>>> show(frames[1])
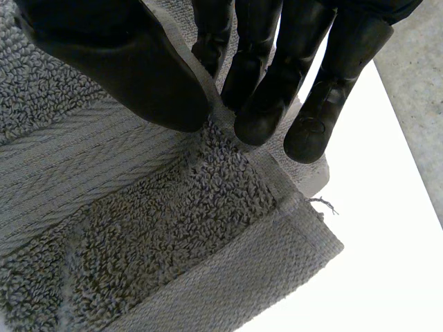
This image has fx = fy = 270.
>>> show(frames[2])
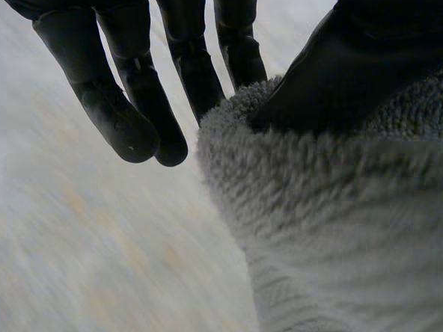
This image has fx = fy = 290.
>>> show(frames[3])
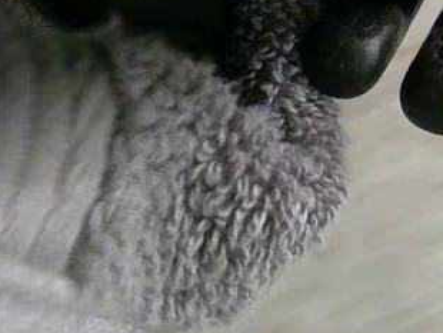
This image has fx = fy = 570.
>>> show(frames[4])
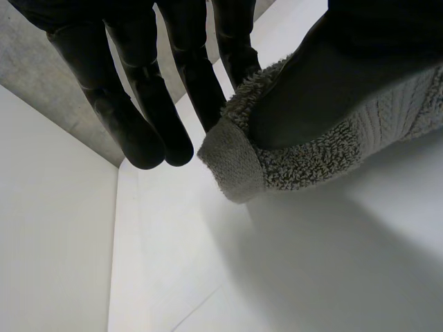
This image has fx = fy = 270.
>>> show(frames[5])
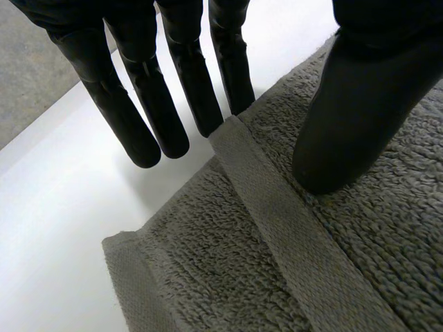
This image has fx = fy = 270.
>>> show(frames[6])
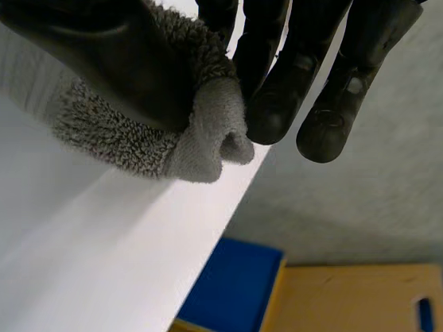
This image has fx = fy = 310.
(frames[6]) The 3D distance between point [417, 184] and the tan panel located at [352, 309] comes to 41.8 centimeters.
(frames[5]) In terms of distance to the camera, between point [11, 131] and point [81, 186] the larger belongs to point [11, 131].
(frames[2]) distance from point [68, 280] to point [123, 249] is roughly 10.2 centimeters
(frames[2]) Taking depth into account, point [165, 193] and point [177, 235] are 8.3 centimeters apart.
